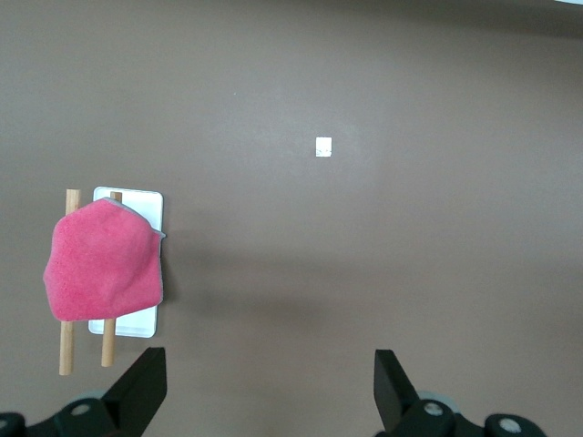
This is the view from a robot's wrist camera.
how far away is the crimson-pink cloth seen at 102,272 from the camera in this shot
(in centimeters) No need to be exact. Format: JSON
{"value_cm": 44}
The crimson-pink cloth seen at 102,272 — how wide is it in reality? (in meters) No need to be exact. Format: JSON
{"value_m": 0.14}
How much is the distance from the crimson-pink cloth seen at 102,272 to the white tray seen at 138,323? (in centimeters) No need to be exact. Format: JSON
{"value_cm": 16}
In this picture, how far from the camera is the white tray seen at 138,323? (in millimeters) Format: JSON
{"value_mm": 573}
